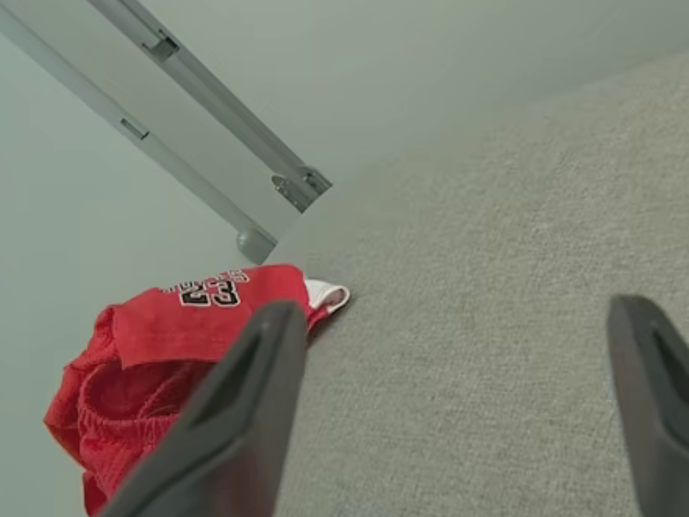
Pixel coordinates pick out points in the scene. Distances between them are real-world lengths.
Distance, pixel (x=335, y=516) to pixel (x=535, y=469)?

approx 11.8 cm

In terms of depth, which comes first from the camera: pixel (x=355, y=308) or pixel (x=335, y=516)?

That would be pixel (x=335, y=516).

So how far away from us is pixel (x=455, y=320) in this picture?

Somewhere near 41.6 cm.

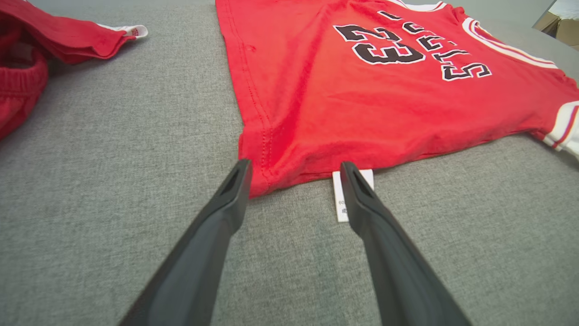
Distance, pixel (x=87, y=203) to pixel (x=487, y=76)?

approx 35.2 cm

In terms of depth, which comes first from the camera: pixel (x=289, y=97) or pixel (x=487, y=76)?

That would be pixel (x=289, y=97).

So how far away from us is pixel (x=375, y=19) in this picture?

Somewhere near 28.1 cm.

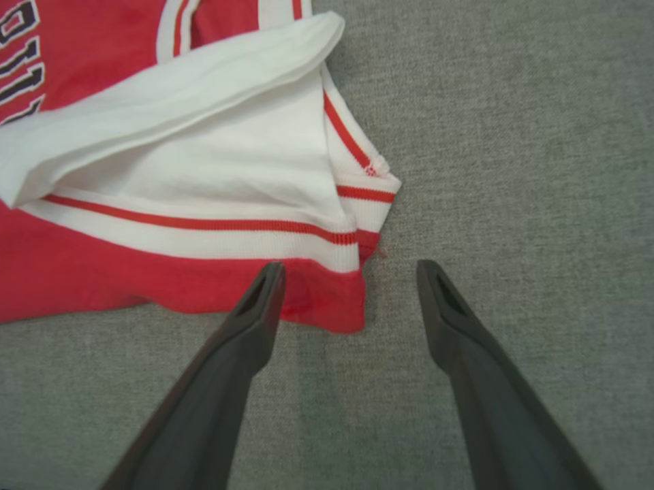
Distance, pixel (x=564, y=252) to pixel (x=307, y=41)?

approx 11.4 cm

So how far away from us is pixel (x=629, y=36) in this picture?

Somewhere near 10.9 cm.

